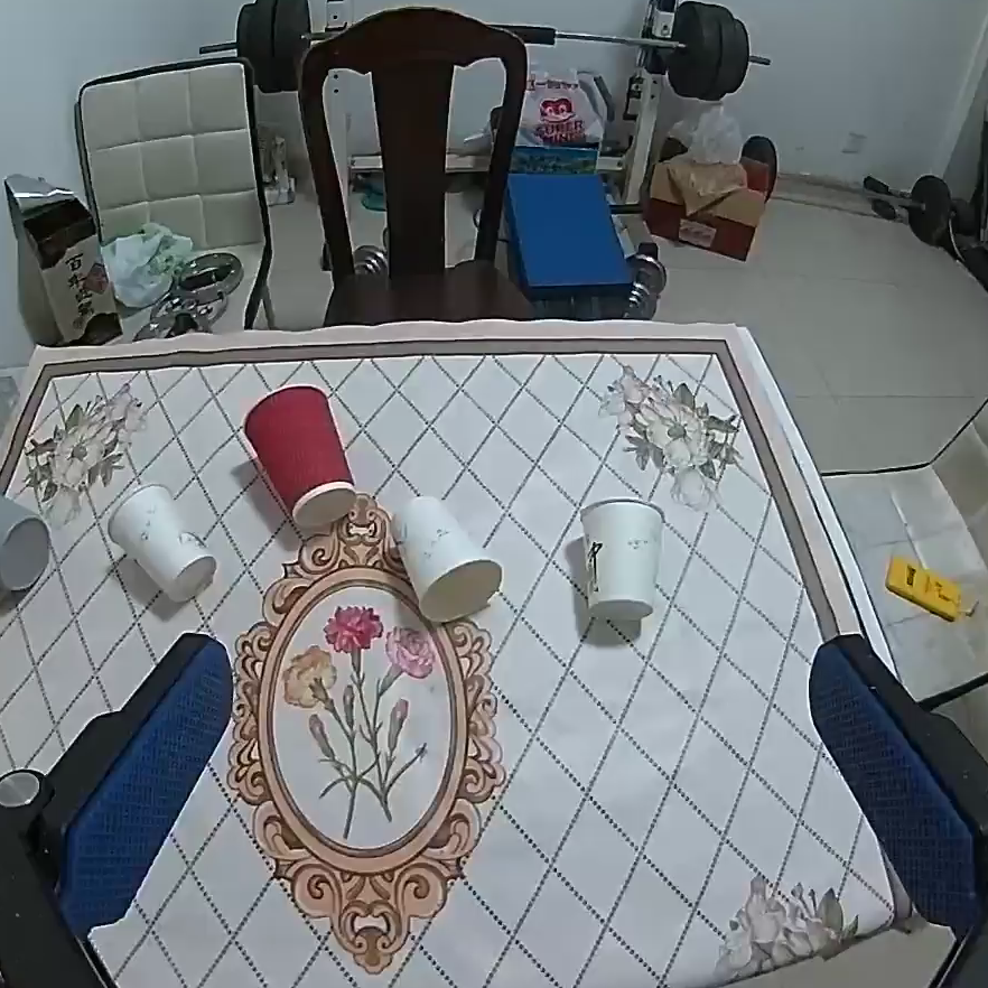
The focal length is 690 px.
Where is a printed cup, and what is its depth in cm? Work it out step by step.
Pixel: (623, 532)
Edges: (621, 499), (621, 620)
Apparent span = 620 - 499 = 121 px
True span ≈ 10.1 cm
Depth = focal length * true span / apparent span = 690 * 10.1 / 121 = 57.6 cm
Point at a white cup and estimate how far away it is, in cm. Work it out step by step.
Pixel: (455, 578)
Edges: (426, 496), (470, 614)
Apparent span = sqrt((470 - 426)^2 + (614 - 496)^2) = 126 px
True span ≈ 10.5 cm
Depth = focal length * true span / apparent span = 690 * 10.5 / 126 = 57.5 cm
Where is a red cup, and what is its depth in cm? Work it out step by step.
Pixel: (292, 436)
Edges: (273, 392), (338, 520)
Apparent span = sqrt((338 - 273)^2 + (520 - 392)^2) = 144 px
True span ≈ 13.0 cm
Depth = focal length * true span / apparent span = 690 * 13.0 / 144 = 62.3 cm
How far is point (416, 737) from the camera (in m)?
0.497
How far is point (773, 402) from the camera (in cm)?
76.5
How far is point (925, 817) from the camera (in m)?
0.070
